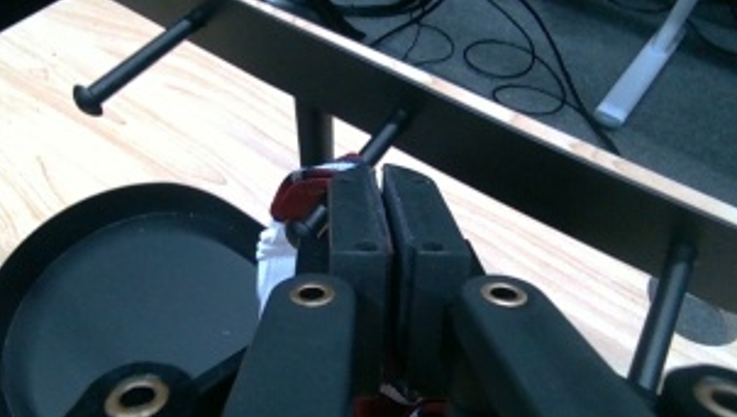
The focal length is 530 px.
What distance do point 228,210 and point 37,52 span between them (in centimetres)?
26.3

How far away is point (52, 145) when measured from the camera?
0.361m

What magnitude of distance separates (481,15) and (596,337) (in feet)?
4.828

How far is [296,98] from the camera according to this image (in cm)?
14.6

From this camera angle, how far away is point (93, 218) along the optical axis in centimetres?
30.7

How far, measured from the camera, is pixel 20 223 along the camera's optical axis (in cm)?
32.1

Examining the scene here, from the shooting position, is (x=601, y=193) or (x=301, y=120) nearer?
(x=601, y=193)

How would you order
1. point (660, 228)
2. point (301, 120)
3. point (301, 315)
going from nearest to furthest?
point (301, 315) < point (660, 228) < point (301, 120)

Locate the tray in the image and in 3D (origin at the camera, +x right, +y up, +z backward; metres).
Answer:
(62, 315), at (-0.170, -0.060, -0.284)

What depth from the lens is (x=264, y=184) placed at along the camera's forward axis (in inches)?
13.74

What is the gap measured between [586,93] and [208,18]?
1428 mm

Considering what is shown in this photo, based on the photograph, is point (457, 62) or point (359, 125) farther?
point (457, 62)

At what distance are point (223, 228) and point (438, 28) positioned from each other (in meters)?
1.384

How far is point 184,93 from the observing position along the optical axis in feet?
1.308

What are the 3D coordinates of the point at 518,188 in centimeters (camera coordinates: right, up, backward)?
(3.4, 0.5, -12.4)

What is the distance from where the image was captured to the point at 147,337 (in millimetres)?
279

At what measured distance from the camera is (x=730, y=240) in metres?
0.104

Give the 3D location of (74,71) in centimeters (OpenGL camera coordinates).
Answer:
(-23.8, 11.0, -40.9)
